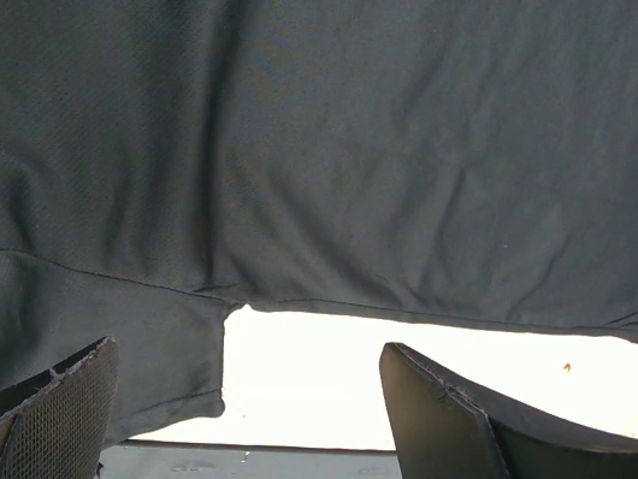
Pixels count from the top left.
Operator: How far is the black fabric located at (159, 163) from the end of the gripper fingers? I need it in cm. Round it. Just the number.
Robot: 9
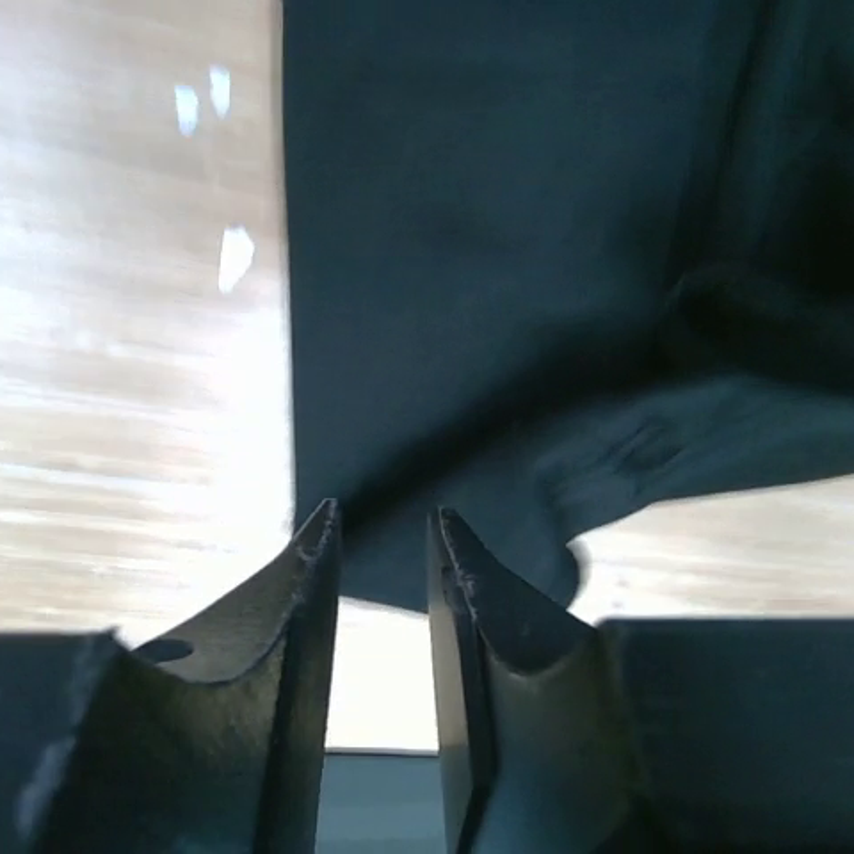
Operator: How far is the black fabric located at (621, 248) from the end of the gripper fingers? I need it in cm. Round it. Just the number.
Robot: 13
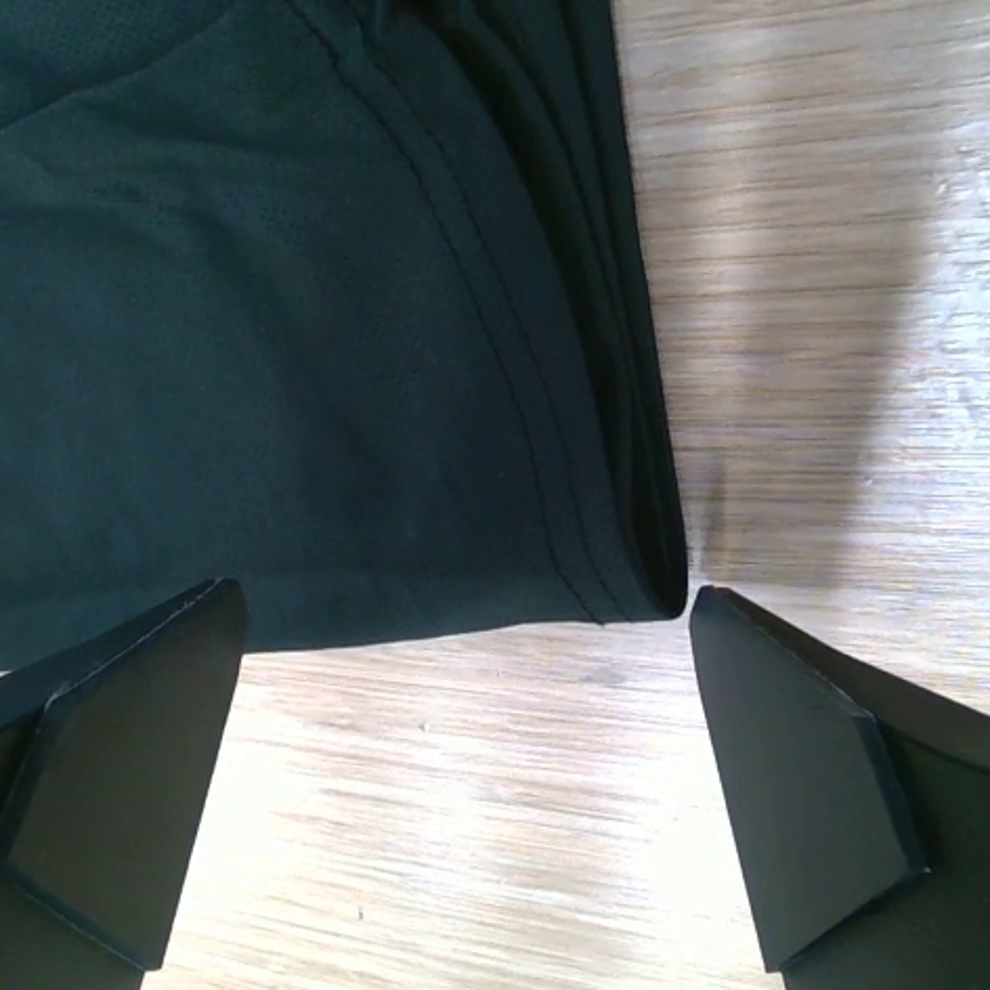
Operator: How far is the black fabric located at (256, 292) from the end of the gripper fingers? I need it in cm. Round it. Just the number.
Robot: 7
